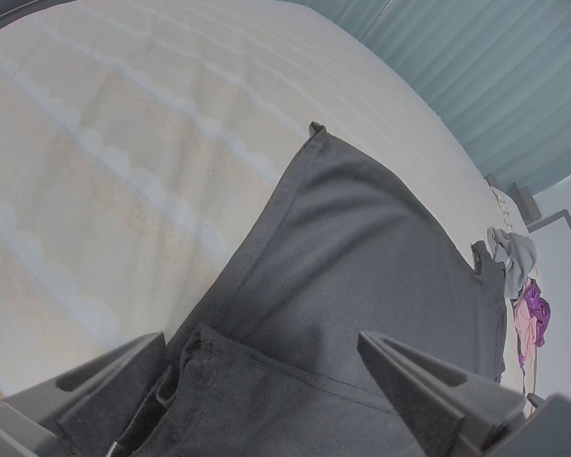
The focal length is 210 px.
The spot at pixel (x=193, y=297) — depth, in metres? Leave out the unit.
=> 0.108
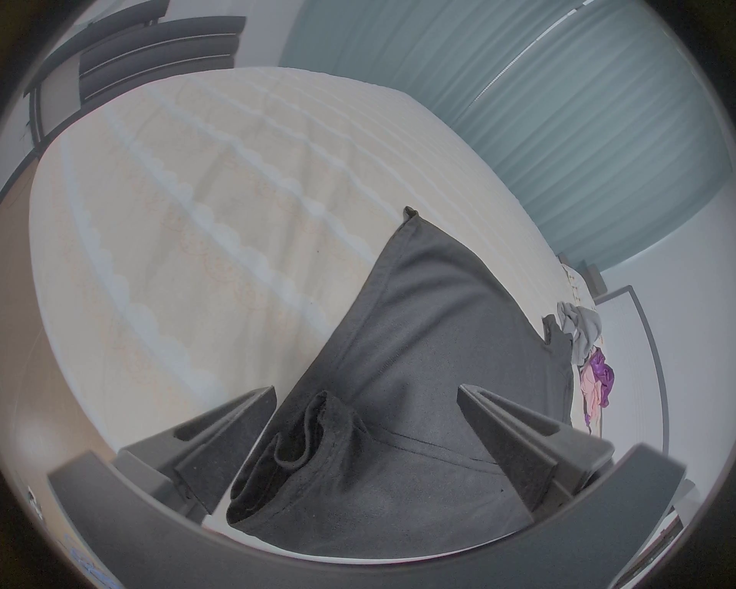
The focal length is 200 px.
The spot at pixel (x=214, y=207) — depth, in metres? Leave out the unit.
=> 0.120
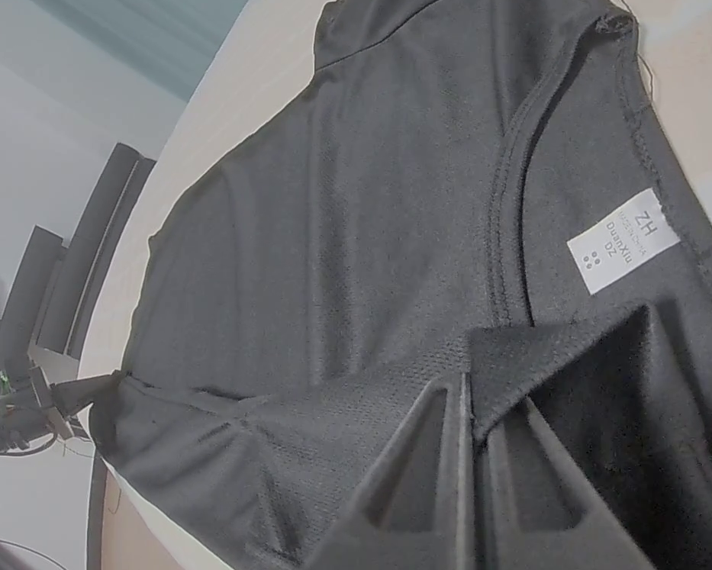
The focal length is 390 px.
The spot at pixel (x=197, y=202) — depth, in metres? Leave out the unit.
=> 0.448
